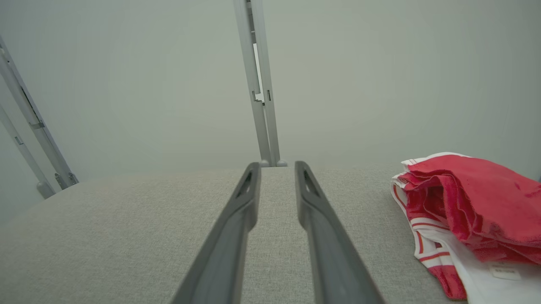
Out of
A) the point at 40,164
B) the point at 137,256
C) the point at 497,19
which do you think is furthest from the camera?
the point at 40,164

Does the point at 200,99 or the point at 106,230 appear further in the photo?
the point at 200,99

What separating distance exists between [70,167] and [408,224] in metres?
1.388

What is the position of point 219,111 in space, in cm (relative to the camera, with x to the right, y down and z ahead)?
(-18.7, -14.3, 76.2)

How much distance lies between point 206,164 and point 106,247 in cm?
57.4

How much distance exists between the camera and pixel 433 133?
2.196 feet

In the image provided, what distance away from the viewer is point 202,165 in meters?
0.872

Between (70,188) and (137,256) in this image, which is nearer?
(137,256)

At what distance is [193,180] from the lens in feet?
1.547

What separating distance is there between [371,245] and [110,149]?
107.5cm

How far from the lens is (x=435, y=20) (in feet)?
1.801

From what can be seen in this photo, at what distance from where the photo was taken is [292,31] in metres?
0.616

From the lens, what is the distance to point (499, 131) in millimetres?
633

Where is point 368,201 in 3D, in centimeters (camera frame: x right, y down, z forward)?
(15.4, 7.9, 32.5)

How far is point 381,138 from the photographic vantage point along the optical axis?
70.4cm

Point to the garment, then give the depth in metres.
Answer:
(473, 202), 0.181 metres

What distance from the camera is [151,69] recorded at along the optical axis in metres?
0.735

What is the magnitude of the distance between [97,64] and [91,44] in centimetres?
6.7
